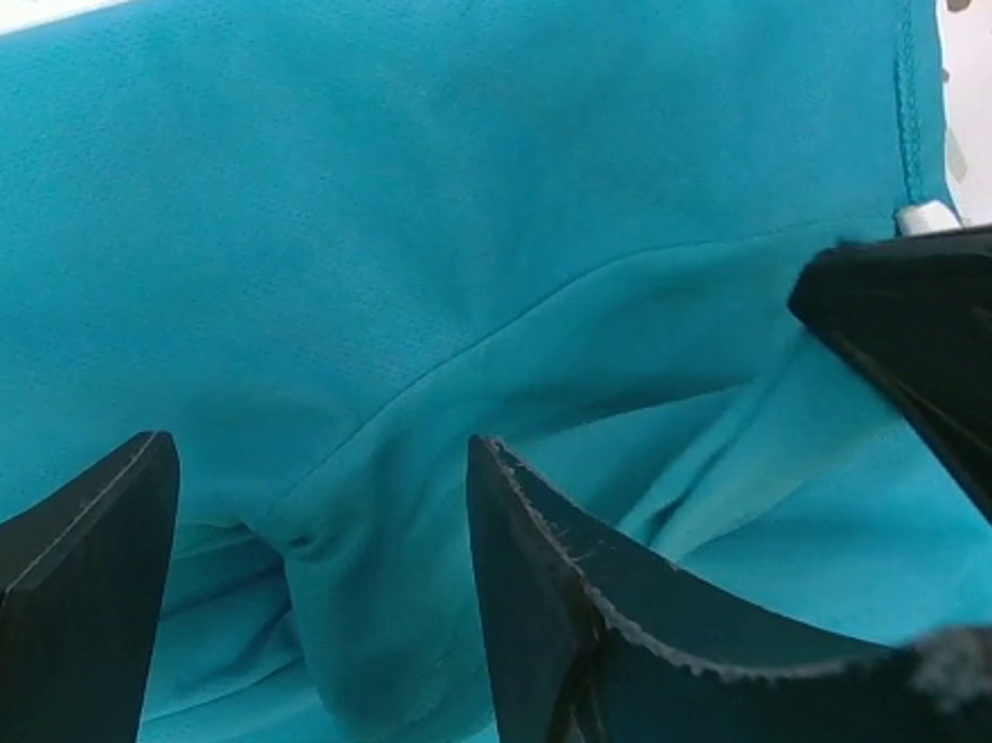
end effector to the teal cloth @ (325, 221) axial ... 1.9 inches
